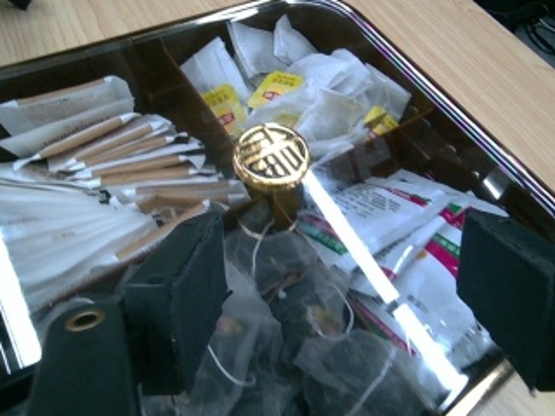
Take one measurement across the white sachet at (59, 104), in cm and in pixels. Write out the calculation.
Actual size ≈ 1.5 cm
Edge pixels: (56, 90), (63, 118)
Size in the image = √((63 − 56)² + (118 − 90)²) = 29 px
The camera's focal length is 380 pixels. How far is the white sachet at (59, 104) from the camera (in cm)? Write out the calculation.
Distance from the camera = focal length × actual size / size in the image = 380 × 1.5 / 29 = 19.7 cm
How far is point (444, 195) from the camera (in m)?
0.209
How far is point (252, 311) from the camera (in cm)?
15.4
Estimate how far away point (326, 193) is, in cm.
21.9
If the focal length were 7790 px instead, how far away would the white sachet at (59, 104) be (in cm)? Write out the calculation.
Distance from the camera = focal length × actual size / size in the image = 7790 × 1.5 / 29 = 402.9 cm
